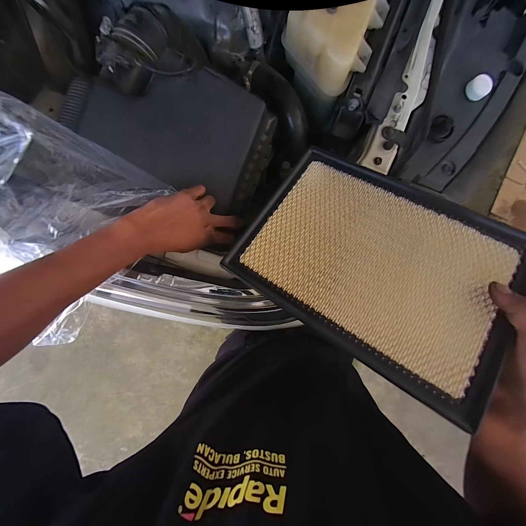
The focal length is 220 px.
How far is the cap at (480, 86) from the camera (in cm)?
44.4
